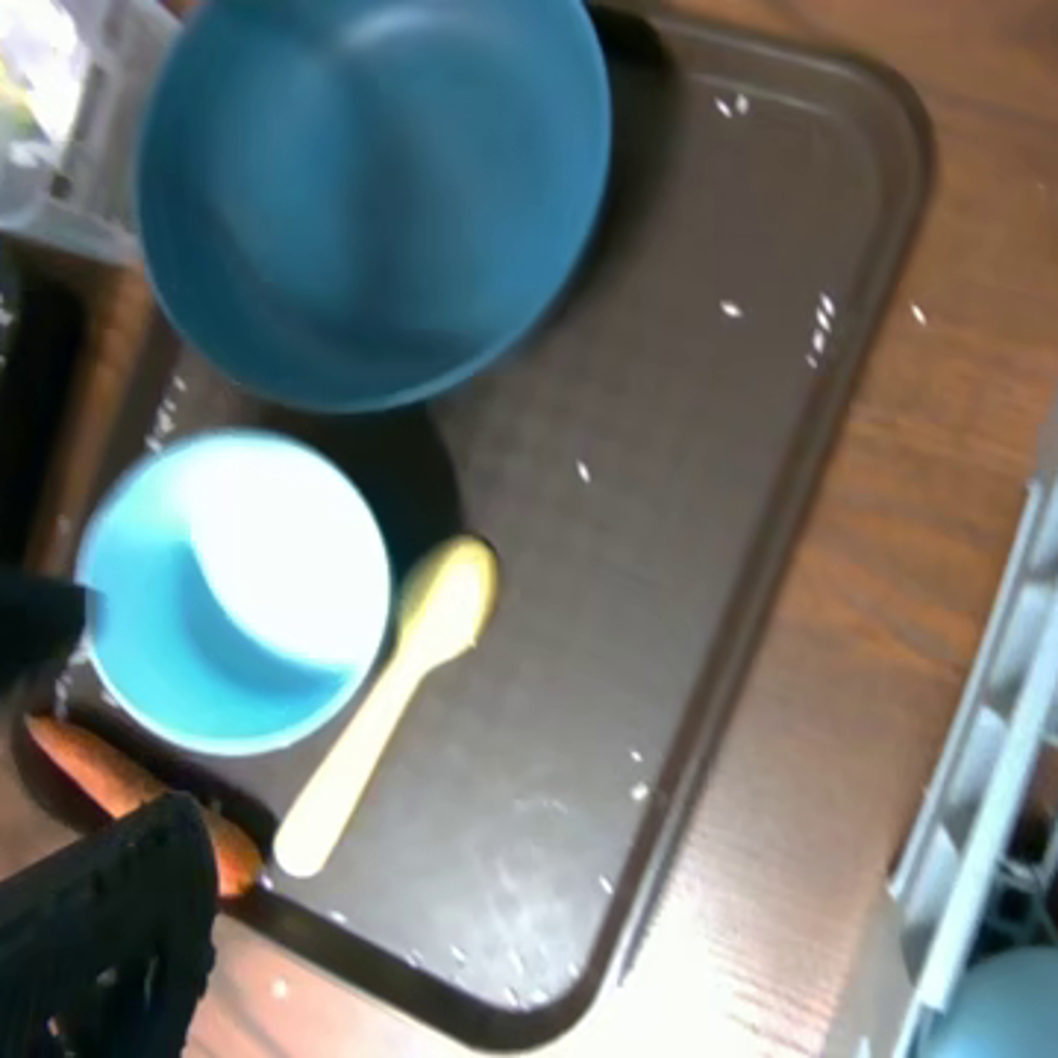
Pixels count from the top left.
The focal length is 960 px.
Grasp planning: width of the light blue cup at (233,571), in cm? Just the number. 12.3
How far away from the viewer does the large dark brown serving tray at (618,456) sit, in cm? Just the number. 38.2
